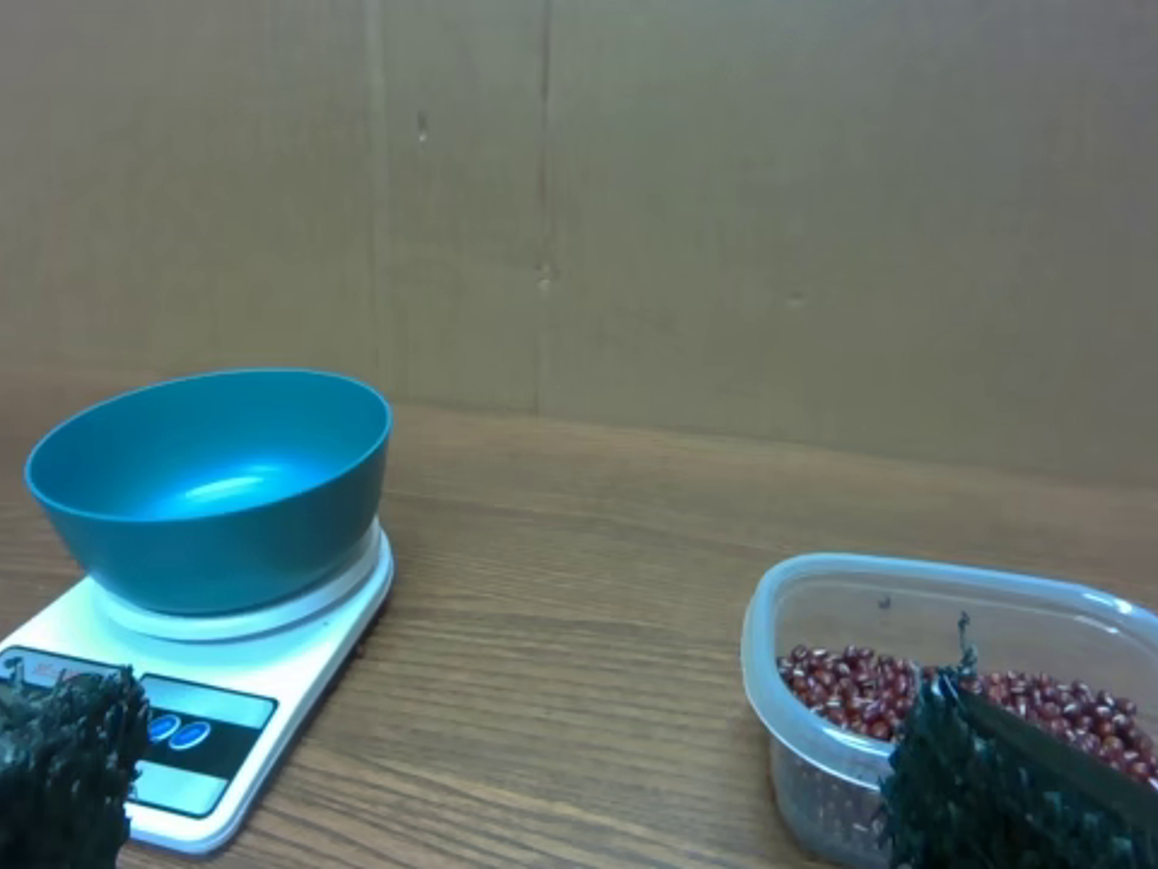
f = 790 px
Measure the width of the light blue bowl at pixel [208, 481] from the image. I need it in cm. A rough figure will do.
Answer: 14
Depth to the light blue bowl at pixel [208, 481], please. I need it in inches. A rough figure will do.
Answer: 18
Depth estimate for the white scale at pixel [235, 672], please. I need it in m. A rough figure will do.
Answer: 0.34
